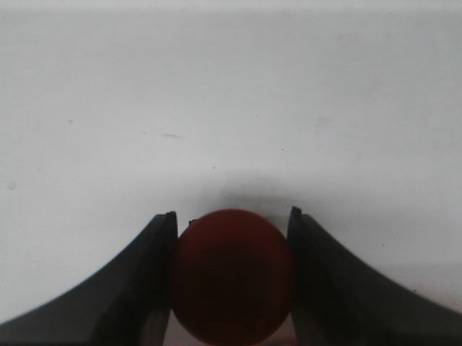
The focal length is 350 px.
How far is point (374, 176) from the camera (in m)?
0.190
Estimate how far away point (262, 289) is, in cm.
9.7
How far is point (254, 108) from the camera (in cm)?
19.7
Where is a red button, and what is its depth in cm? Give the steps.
Pixel: (233, 272)
Edge pixels: (170, 277), (294, 277)
Apparent size = 294 - 170 = 124 px
Real size ≈ 3.6 cm
Depth = focal length · real size / apparent size = 350 · 3.6 / 124 = 10.2 cm
